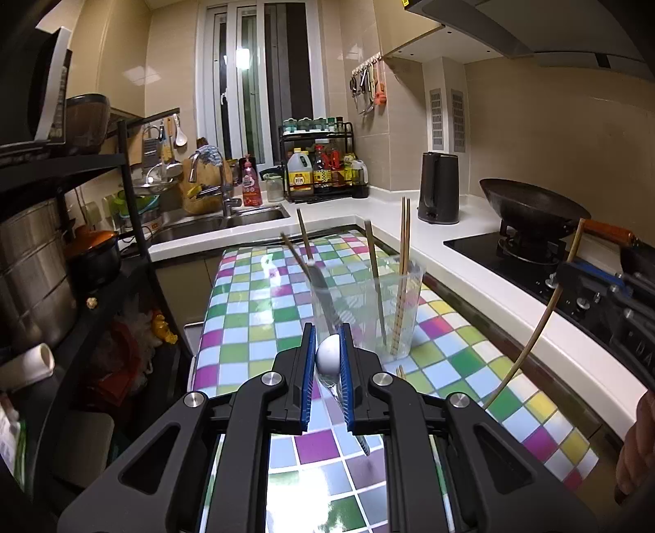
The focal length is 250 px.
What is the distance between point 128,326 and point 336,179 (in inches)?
47.16

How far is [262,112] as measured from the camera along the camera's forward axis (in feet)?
4.106

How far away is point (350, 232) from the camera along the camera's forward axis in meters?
0.922

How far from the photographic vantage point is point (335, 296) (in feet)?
0.953

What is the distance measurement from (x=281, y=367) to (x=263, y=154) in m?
1.498

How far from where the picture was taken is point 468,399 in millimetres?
61

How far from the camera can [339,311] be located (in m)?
0.302

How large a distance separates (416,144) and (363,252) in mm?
665

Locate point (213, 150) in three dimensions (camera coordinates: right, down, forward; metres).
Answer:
(-0.532, -0.542, 1.000)

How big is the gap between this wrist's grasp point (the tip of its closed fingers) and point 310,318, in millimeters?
354

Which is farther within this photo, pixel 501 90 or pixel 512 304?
pixel 501 90

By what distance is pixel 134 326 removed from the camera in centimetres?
71.9

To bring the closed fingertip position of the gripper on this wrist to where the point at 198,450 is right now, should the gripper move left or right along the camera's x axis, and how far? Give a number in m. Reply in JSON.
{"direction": "left", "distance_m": 0.036}

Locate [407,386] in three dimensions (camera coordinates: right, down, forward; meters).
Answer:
(0.027, 0.040, 0.074)

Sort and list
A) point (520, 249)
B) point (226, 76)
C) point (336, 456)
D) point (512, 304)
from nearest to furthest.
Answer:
point (336, 456)
point (512, 304)
point (520, 249)
point (226, 76)

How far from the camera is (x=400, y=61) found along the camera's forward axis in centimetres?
82.0

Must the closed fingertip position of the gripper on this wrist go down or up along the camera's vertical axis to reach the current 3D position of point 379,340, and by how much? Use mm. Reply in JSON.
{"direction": "down", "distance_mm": 70}

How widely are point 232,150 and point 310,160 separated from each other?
488 mm

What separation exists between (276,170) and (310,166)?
24.2cm

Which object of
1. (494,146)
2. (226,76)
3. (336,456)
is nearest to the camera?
(336,456)

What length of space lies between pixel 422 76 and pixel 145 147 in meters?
1.486

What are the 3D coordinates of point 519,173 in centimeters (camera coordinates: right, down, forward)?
(75.2, -36.4, 72.5)

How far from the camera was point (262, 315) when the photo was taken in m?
0.488

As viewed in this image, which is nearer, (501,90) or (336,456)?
(336,456)

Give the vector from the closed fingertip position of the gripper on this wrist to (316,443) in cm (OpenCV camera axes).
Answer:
(-1.4, 17.6, 11.7)

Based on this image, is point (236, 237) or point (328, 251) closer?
point (328, 251)

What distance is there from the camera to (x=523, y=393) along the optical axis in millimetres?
247
